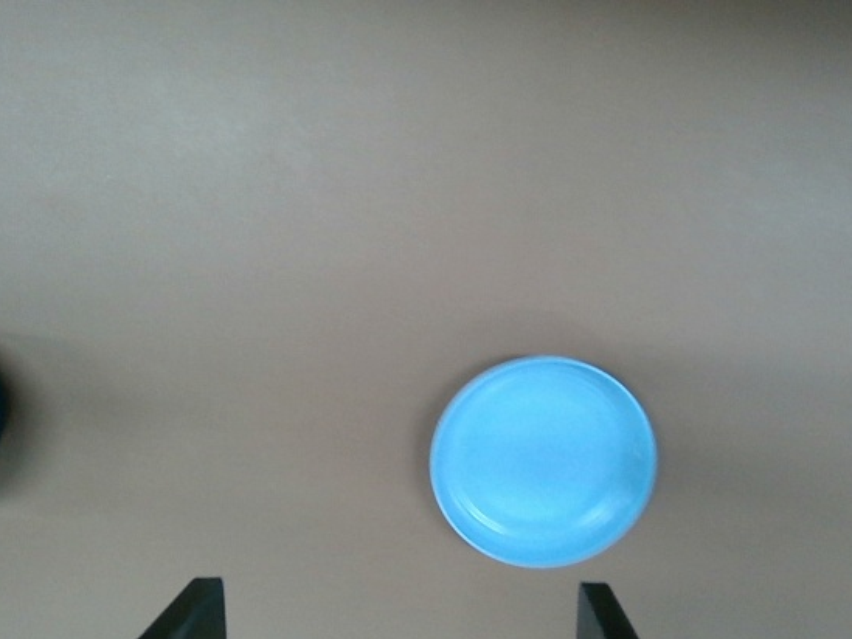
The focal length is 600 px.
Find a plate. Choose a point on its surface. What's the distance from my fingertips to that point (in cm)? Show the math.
Where the fingertips would meet: at (406, 593), depth ≈ 16.4 cm
Plate: at (543, 449), depth ≈ 55.1 cm
Ahead = object depth - fingertip depth = 55.1 - 16.4 = 38.7 cm
Right of the fingertips ≈ 10.0 cm
Down from the fingertips ≈ 0.8 cm
Total distance = √(ahead² + right² + down²) = √(38.7² + 10.0² + 0.8²) = 40.0 cm
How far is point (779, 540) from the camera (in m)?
0.570
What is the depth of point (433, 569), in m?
0.585
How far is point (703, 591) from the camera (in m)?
0.584
